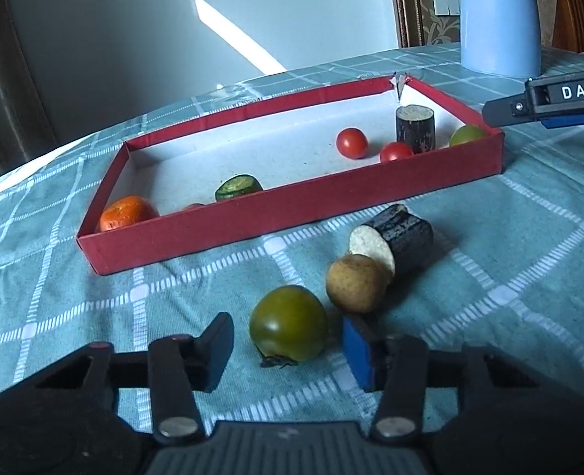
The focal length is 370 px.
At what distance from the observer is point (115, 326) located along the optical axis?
0.194 meters

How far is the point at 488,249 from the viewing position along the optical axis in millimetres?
193

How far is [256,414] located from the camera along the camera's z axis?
14.0 cm

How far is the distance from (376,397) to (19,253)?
1.071 feet

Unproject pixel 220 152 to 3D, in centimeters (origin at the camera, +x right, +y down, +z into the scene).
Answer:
(-7.1, -8.4, 35.7)

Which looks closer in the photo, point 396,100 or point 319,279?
point 319,279

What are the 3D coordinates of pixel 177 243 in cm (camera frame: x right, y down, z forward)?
(-7.3, 0.4, 22.9)

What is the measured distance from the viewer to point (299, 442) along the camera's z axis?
0.058 meters

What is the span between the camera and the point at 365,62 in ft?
2.016

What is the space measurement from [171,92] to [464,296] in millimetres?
1146

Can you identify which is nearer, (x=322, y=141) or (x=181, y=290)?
(x=181, y=290)

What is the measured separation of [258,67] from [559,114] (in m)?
1.055

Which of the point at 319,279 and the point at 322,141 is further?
the point at 322,141

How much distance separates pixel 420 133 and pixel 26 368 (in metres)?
0.328

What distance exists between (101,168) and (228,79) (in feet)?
2.625

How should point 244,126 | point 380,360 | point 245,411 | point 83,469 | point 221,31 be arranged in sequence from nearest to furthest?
1. point 83,469
2. point 380,360
3. point 245,411
4. point 244,126
5. point 221,31

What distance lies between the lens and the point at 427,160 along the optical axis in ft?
0.744

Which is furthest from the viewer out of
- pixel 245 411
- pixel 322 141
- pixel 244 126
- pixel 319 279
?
pixel 244 126

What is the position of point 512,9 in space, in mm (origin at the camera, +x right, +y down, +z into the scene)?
(337, -345, 411)

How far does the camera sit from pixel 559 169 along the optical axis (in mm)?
243

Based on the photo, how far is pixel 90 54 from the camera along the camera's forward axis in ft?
3.169

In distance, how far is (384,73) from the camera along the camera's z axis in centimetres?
51.8

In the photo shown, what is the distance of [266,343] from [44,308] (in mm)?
177
